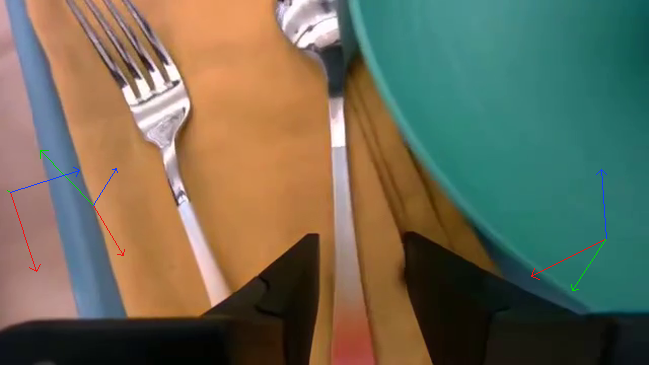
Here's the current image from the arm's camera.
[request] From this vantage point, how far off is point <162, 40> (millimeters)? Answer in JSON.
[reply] {"answer_mm": 131}
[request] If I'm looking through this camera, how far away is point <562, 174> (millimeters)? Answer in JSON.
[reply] {"answer_mm": 103}
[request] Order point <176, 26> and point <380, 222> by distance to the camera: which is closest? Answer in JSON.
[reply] {"answer": "point <380, 222>"}
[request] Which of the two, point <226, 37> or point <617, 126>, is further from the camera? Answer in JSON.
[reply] {"answer": "point <226, 37>"}
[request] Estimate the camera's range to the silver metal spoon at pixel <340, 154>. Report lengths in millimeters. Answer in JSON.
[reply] {"answer_mm": 113}
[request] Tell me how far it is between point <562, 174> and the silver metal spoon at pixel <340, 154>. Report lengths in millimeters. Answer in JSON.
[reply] {"answer_mm": 71}
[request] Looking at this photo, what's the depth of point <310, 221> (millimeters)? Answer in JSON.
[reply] {"answer_mm": 114}
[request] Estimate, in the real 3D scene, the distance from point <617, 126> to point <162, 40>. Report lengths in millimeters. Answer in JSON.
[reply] {"answer_mm": 165}
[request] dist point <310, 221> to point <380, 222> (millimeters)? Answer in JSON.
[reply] {"answer_mm": 24}
